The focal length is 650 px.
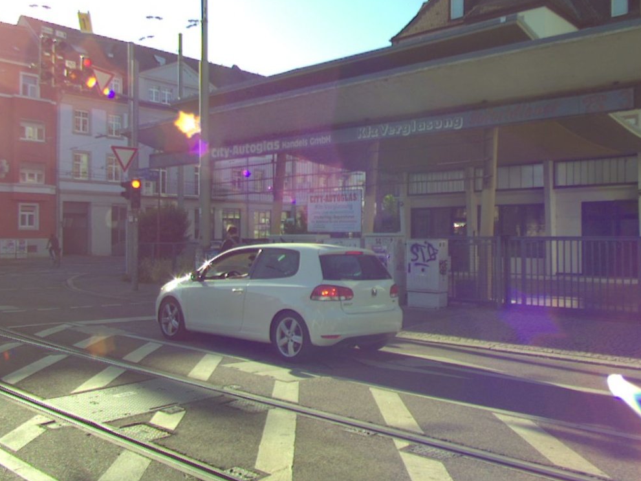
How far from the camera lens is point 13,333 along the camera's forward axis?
34.1ft

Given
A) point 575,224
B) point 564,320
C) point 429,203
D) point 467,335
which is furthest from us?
point 429,203

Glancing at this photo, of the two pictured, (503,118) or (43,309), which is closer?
(503,118)

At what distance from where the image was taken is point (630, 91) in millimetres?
11468

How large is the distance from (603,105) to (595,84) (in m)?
0.49

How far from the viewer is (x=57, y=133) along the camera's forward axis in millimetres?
53684

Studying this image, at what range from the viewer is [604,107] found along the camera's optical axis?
11.8 meters

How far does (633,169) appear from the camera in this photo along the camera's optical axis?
2167 centimetres

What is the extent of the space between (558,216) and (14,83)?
1740 inches

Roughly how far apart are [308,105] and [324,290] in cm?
884

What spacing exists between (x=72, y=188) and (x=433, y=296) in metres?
47.7

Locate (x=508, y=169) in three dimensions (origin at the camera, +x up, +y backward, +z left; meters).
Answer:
(2.69, -24.93, -7.34)

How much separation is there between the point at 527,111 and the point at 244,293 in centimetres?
745

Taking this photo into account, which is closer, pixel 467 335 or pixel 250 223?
pixel 467 335

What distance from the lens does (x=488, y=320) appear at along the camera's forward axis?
11.5m

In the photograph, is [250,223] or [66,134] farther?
[250,223]

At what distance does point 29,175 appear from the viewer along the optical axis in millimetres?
51567

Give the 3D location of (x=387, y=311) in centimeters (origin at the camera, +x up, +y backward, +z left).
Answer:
(-88, -835, -88)

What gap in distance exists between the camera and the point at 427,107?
14.5 metres

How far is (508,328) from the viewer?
35.4 feet

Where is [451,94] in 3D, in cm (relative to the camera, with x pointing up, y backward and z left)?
(304, -1363, -281)

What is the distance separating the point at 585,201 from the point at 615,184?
4.15 ft

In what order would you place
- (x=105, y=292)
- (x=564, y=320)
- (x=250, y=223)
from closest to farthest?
1. (x=564, y=320)
2. (x=105, y=292)
3. (x=250, y=223)
